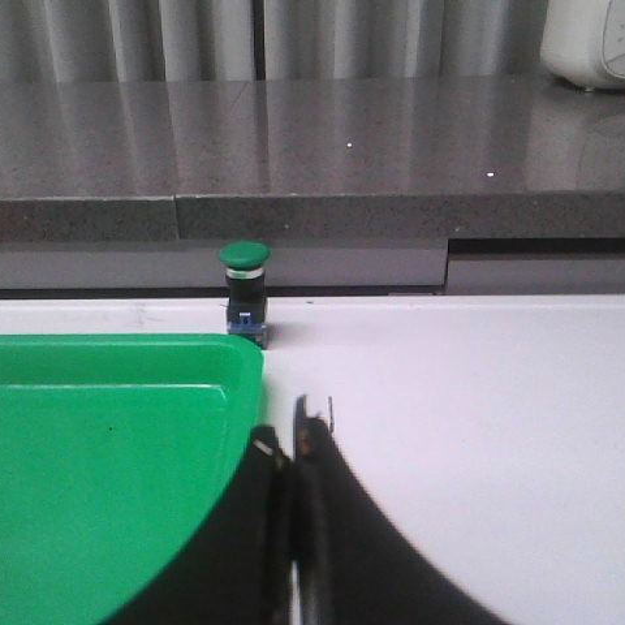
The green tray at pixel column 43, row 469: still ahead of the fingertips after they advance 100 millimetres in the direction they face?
yep
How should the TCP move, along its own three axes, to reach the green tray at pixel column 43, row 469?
It's 14.0 centimetres to the left, 15.2 centimetres down and 21.4 centimetres forward.
